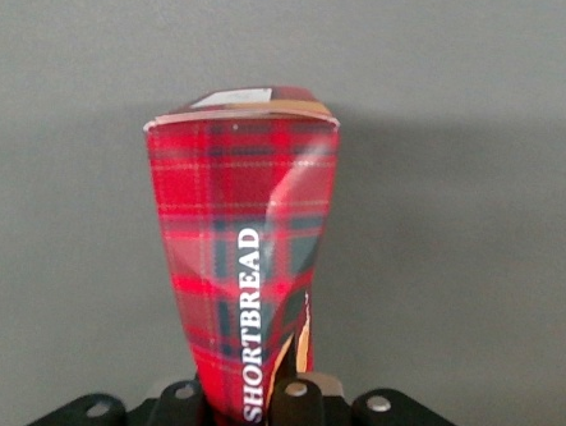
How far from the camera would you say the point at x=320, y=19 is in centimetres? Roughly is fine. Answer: It's roughly 24 cm from the lens.
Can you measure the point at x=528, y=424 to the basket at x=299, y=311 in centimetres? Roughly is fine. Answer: I don't see any basket in this image.
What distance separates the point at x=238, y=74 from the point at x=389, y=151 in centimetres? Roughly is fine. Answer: Estimated: 9 cm.
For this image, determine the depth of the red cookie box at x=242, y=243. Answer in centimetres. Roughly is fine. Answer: I'd estimate 11 cm.
